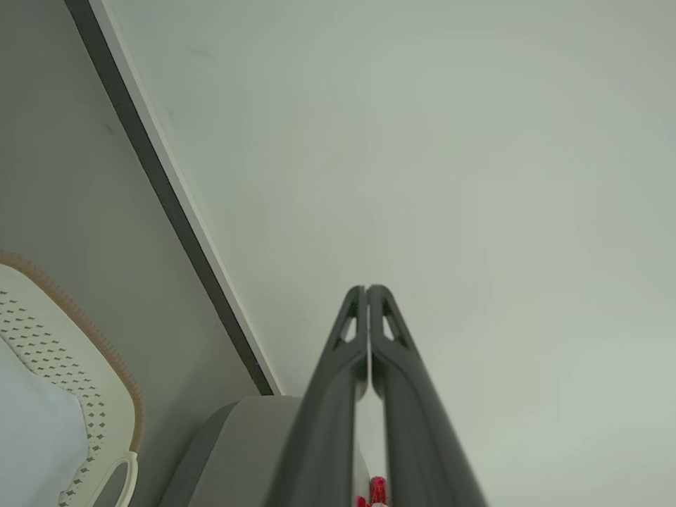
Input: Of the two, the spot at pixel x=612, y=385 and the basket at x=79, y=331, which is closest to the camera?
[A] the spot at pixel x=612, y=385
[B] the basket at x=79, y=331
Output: [B]
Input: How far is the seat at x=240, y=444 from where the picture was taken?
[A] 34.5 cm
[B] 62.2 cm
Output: [B]
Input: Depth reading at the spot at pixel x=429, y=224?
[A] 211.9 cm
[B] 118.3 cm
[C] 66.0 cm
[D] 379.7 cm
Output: [C]
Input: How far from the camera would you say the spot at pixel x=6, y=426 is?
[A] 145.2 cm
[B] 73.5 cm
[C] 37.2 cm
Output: [C]
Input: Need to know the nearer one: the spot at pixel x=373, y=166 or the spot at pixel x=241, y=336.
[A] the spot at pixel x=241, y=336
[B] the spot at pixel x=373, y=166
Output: [B]
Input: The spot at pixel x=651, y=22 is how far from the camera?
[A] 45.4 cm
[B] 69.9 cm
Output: [A]
